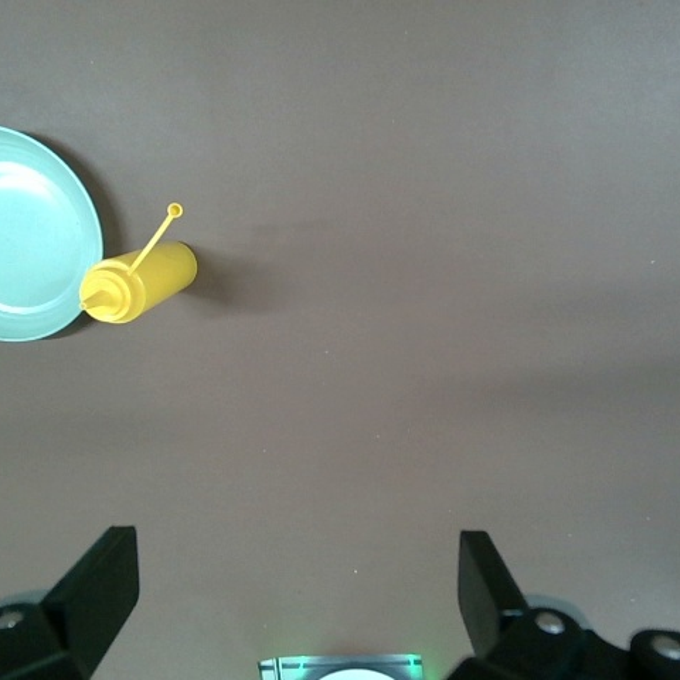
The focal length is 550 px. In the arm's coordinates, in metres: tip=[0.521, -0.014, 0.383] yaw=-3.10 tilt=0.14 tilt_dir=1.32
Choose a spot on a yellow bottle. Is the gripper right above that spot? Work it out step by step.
Yellow bottle: at (126, 284)
Going straight down, the gripper lands at: (339, 306)
Error right in the image ≈ -0.146 m
Error up in the image ≈ 0.045 m
Image right, in the arm's axes = (cos(yaw), sin(yaw)) = (cos(-3.10), sin(-3.10)) = (-0.999, -0.042)
Image up, in the arm's axes = (-sin(yaw), cos(yaw)) = (0.042, -0.999)
Move = error right × image right + error up × image up = -0.146 × (-0.999, -0.042) + 0.045 × (0.042, -0.999) = (0.148, -0.039) m
Goal = tip + move = (0.521, -0.014) + (0.148, -0.039) = (0.669, -0.053) m
Distance to move = √(0.148² + (-0.039)²) = 0.153 m
Lined up (within 0.02 m)? 0.153 ≥ 0.02, so no
